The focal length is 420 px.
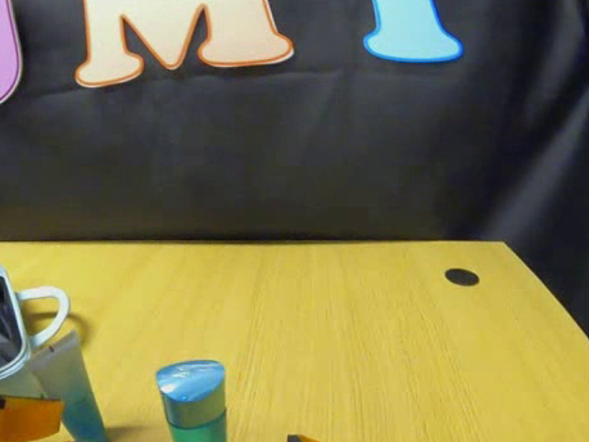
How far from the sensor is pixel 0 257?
25.36 inches

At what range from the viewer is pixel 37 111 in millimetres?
598

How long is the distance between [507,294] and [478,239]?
20.3cm

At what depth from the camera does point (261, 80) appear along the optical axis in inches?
24.53

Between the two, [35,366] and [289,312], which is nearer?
[35,366]

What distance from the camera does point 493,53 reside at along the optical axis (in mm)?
624

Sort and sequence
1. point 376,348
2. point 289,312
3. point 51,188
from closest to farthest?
point 376,348
point 289,312
point 51,188

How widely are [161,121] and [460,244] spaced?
571 mm

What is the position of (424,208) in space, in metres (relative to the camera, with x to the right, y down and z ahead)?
(0.233, -0.029, 0.708)

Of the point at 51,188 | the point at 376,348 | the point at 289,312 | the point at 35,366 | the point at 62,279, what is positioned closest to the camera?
the point at 35,366

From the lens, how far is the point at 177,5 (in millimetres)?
578

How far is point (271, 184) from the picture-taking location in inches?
26.77

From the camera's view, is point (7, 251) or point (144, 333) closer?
point (144, 333)

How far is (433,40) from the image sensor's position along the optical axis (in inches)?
24.34

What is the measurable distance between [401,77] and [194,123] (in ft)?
1.160

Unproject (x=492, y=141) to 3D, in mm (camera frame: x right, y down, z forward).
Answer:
(366, -168, 675)

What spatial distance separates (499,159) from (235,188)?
1.602 feet

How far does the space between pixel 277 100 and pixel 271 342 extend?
417mm

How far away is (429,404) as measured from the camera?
358 millimetres

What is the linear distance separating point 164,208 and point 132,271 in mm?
146

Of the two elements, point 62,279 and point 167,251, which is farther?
point 167,251

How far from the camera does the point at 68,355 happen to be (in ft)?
0.814

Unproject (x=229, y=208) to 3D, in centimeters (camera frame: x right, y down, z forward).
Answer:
(-11.0, -2.4, 69.1)
